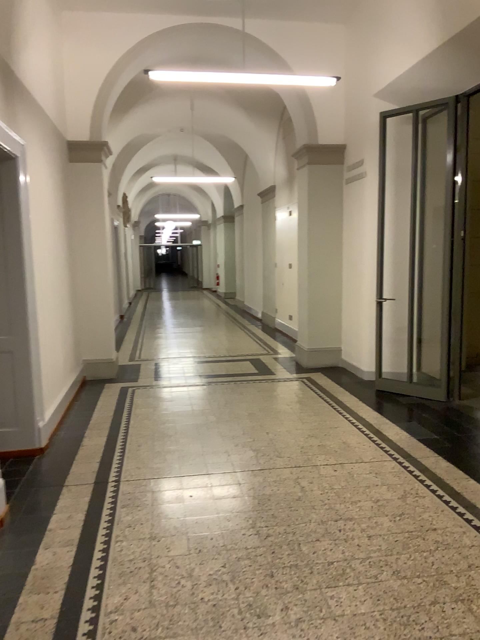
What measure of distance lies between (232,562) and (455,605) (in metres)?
1.06

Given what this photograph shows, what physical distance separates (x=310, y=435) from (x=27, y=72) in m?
3.86

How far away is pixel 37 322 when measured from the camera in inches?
192

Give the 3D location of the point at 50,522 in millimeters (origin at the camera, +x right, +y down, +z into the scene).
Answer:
(-1111, 1232, 3107)

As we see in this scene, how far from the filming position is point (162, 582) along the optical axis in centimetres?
256

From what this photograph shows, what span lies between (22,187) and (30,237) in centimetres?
41

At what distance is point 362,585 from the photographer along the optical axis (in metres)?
2.52

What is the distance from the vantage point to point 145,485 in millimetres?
3639

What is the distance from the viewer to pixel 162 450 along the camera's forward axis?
169 inches

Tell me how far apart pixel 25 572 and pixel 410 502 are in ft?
7.37

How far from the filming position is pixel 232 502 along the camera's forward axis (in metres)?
3.36

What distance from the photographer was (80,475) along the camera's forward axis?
149 inches

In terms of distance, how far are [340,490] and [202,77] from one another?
323 centimetres

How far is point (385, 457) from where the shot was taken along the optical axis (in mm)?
4043

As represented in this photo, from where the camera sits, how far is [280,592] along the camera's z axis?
8.13ft

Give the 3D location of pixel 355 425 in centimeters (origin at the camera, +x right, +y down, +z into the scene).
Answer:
(106, 102, 482)

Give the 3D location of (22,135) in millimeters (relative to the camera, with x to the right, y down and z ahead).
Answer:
(-1646, -1354, 4020)
